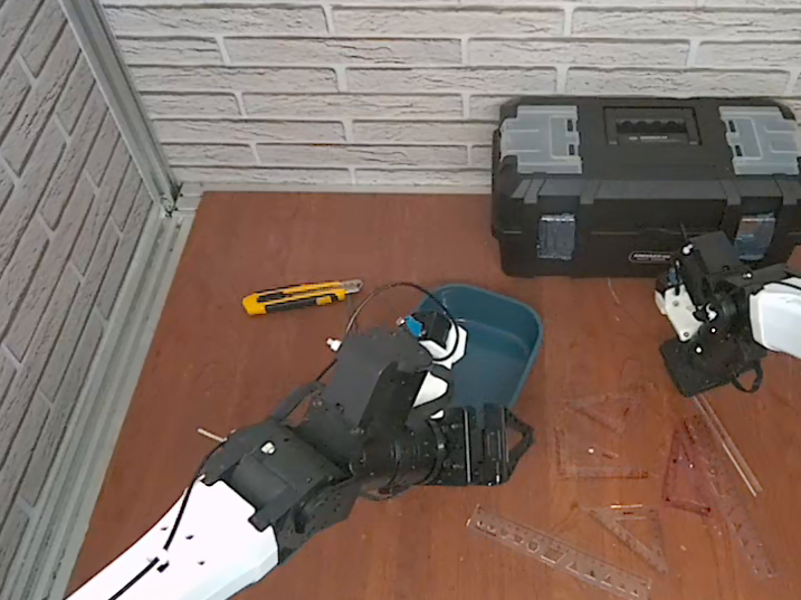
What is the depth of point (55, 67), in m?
0.978
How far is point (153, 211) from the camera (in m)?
1.258
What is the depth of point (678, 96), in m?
1.143
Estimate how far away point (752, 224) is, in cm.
102.1
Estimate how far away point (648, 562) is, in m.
0.885
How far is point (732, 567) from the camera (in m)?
0.880
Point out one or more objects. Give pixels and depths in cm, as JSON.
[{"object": "clear set square triangle", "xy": [577, 457], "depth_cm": 95.4}, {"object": "clear small triangle ruler", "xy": [638, 530], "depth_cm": 90.3}, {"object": "black plastic toolbox", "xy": [697, 187], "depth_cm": 99.9}, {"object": "yellow utility knife", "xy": [292, 295], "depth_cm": 109.7}]
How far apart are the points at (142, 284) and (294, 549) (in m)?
0.757
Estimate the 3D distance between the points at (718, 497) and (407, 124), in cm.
66.3
